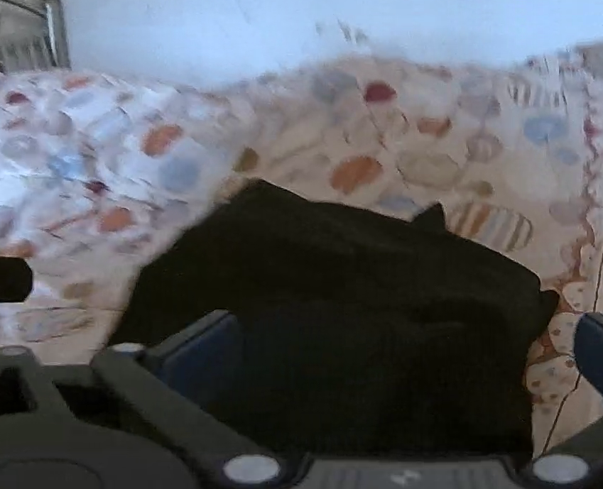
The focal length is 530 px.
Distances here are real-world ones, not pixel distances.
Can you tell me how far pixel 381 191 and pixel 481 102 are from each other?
23.0cm

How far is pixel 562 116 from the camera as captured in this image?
586 mm

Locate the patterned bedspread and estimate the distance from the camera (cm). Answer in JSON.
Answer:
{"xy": [68, 152], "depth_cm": 71.9}

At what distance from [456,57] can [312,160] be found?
925mm

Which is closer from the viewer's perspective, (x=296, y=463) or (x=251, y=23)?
(x=296, y=463)

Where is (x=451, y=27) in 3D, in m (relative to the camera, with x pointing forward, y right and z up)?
(1.309, 0.397, 0.595)

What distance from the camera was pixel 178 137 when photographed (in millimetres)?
690

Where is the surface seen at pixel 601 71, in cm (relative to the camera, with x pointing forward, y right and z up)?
(96.5, 64.6, 37.5)

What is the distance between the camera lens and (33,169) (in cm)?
67.4

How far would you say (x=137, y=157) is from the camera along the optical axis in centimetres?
69.7

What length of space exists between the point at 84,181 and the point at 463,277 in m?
0.546

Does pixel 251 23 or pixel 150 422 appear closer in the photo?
pixel 150 422

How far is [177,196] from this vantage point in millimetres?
652

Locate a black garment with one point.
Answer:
(345, 294)

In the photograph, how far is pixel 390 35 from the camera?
1.384 metres

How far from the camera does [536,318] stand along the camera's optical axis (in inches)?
13.04

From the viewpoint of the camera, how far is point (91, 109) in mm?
794

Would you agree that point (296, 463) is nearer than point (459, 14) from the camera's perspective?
Yes

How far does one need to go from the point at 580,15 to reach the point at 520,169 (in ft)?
3.100
